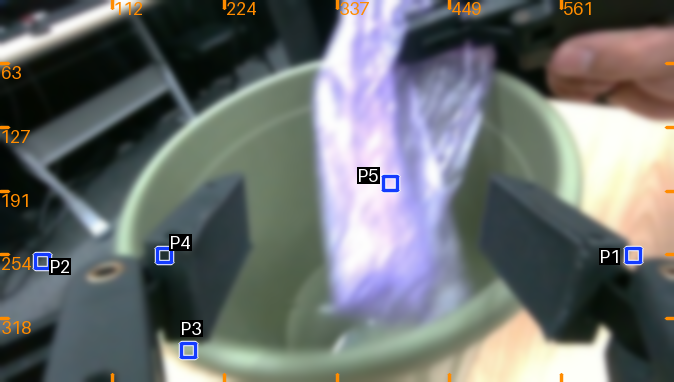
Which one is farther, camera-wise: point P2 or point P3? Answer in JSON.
{"estimate": "point P2"}
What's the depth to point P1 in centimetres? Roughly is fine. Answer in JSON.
{"estimate_cm": 30}
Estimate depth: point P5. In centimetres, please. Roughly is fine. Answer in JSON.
{"estimate_cm": 17}
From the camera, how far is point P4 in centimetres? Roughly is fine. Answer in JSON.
{"estimate_cm": 7}
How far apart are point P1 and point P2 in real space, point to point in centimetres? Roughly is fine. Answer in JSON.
{"estimate_cm": 190}
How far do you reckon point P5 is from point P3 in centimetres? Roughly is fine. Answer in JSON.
{"estimate_cm": 11}
